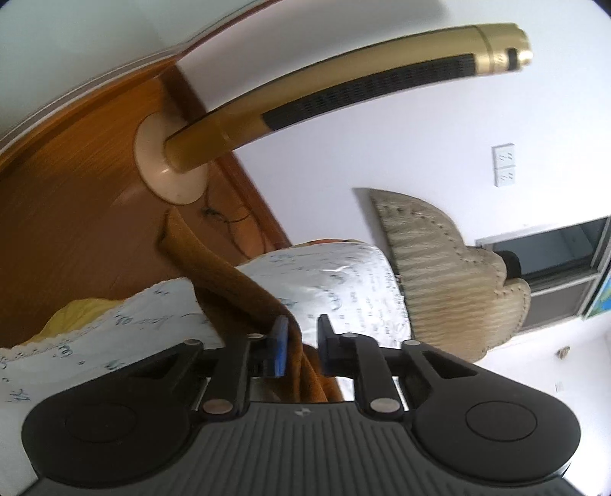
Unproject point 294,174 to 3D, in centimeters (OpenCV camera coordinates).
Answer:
(-2.9, -29.3, 101.5)

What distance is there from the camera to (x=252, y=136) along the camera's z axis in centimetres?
67.7

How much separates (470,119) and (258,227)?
0.910 meters

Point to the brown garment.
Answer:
(237, 282)

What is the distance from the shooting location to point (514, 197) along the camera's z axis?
909mm

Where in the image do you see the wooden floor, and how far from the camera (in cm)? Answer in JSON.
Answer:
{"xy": [76, 214], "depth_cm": 50.5}

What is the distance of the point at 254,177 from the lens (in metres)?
1.047

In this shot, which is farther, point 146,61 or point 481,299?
point 481,299

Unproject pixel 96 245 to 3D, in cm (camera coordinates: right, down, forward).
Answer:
(-48.6, -2.4, 55.1)

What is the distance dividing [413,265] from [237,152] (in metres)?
0.860

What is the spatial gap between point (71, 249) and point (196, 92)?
2.105 feet

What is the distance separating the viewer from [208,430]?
0.167 ft

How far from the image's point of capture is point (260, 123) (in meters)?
0.640

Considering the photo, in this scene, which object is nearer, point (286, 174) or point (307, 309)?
point (307, 309)

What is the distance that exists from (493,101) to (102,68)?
1057 mm

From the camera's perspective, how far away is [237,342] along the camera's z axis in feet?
0.314

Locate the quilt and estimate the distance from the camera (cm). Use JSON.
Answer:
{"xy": [344, 282], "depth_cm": 36.8}

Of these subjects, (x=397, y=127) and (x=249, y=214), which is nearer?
(x=397, y=127)

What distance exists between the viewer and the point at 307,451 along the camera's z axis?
4.6cm

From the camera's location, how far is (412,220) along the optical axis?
101.9cm
